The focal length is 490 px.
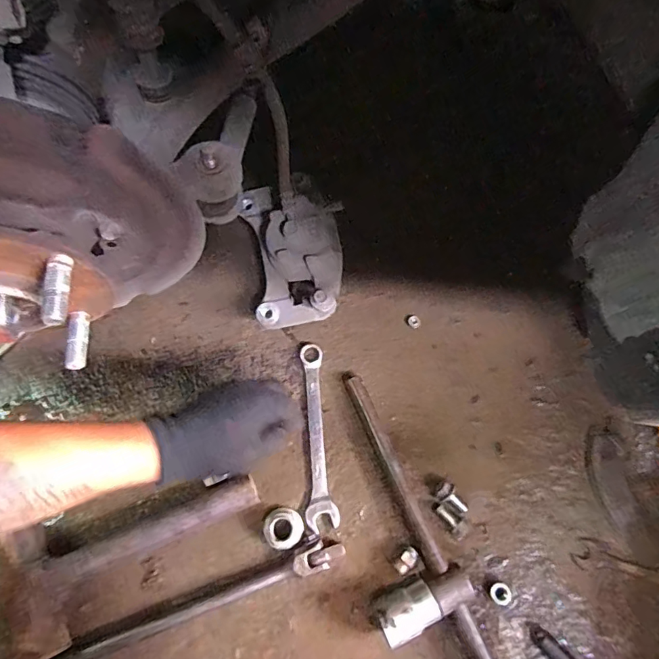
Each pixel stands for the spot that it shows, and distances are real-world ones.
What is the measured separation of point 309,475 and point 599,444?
1.055ft

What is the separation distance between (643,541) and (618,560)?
0.034 meters

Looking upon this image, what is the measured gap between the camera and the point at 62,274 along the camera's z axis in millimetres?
256

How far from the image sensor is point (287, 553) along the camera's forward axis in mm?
515

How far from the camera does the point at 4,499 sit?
31.5 centimetres

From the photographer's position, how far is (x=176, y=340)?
59.4 cm

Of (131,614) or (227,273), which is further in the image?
(227,273)

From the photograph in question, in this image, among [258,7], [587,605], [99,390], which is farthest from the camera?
[99,390]

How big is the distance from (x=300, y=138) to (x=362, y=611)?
1.659 feet

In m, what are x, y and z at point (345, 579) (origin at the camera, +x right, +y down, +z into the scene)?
(0.016, 0.256, 0.500)

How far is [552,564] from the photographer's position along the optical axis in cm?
50.0

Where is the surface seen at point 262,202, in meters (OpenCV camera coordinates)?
(-0.077, -0.146, 0.562)

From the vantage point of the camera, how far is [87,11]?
33.3 cm

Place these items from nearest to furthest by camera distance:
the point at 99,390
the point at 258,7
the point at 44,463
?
the point at 44,463
the point at 258,7
the point at 99,390

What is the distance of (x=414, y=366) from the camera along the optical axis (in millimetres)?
580

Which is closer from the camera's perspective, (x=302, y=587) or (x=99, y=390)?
(x=302, y=587)

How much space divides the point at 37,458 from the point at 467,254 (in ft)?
1.633

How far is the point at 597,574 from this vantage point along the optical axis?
0.496m

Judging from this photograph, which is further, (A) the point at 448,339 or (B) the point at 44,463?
(A) the point at 448,339

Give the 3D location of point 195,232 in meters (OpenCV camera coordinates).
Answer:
(-0.089, -0.065, 0.326)

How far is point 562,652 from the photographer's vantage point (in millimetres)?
470

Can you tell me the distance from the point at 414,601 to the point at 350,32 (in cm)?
55.0

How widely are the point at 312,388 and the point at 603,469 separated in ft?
1.082
